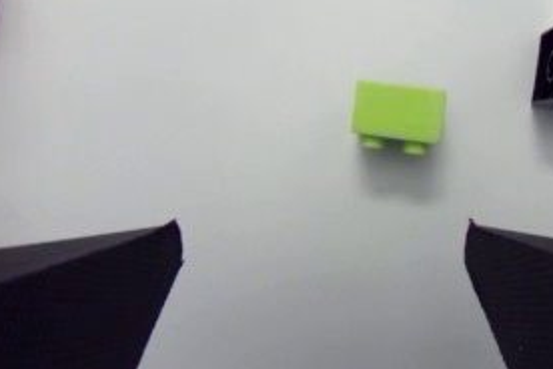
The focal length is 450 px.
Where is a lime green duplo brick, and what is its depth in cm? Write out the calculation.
Location: (395, 109)
Endpoints: (354, 112), (441, 123)
Span in pixels = sqrt((441 - 354)**2 + (123 - 112)**2) = 88 px
True span ~ 3.1 cm
Depth = focal length * true span / span in pixels = 450 * 3.1 / 88 = 15.9 cm
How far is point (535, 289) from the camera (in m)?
0.072
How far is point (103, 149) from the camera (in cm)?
20.8
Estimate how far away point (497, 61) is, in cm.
17.9
